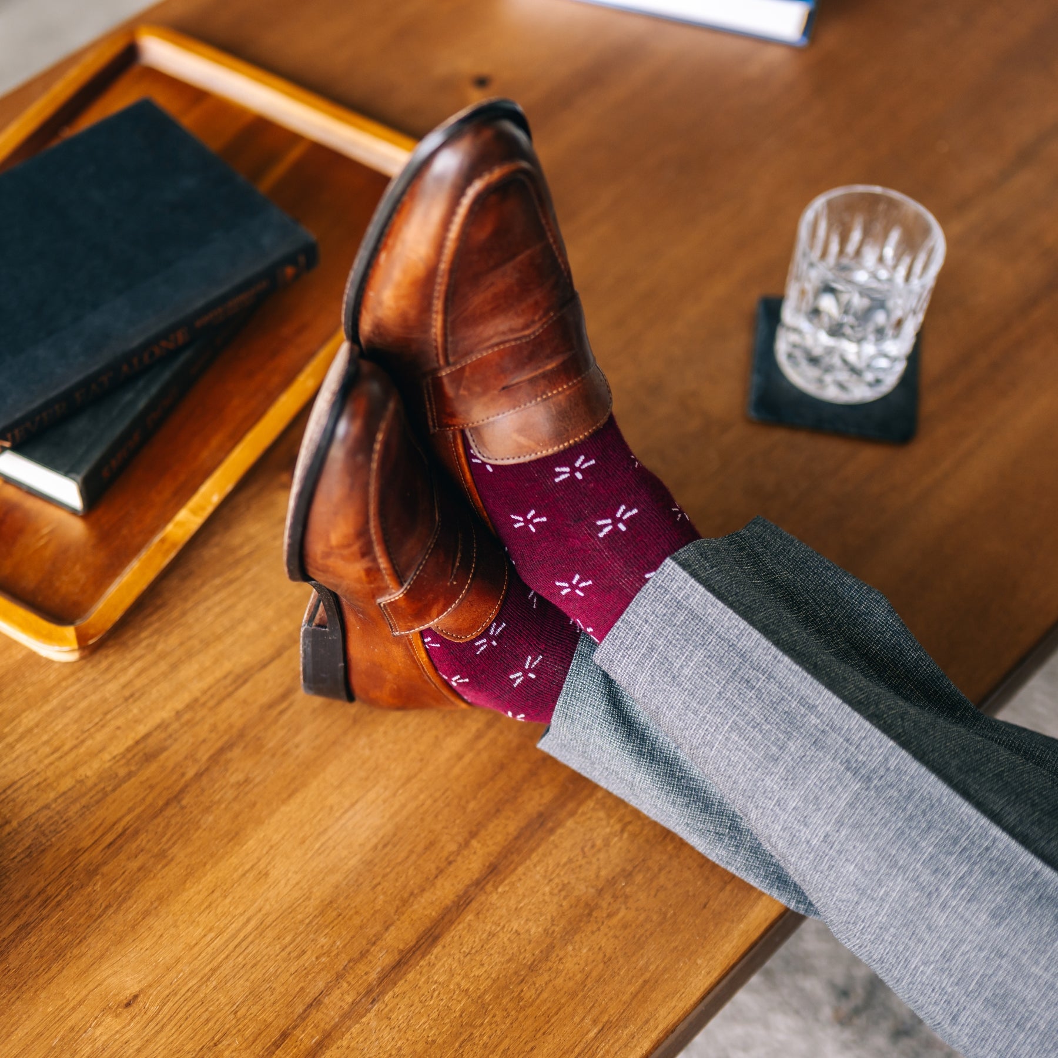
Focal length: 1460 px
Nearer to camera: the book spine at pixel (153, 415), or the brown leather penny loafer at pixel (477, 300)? The brown leather penny loafer
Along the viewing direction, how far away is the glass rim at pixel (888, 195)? 0.899 m
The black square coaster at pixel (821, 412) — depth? 0.908 m
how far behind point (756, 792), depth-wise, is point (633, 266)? 0.243 m
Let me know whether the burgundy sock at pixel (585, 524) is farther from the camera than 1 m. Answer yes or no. No
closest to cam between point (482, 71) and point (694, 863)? Point (694, 863)
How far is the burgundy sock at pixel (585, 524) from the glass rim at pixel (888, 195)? 0.298 m
